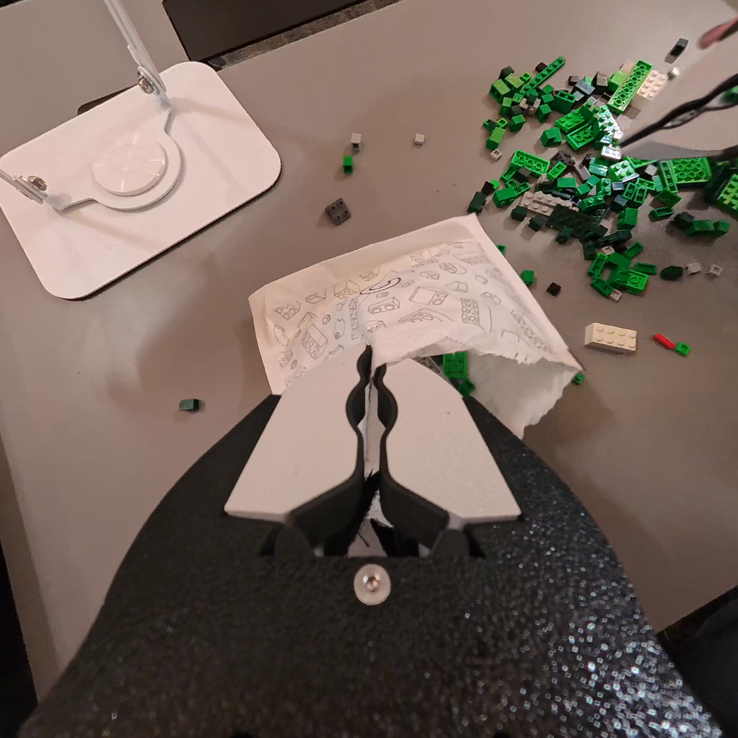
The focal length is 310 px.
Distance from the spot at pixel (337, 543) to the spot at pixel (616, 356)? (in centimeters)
25.7 cm

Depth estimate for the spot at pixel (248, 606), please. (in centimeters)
4.7 cm

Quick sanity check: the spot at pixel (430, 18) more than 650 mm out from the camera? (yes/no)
No

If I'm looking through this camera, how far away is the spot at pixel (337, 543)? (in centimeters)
22.0 cm

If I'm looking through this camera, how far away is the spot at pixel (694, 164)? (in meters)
0.273 m

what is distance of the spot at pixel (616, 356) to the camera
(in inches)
9.7 in

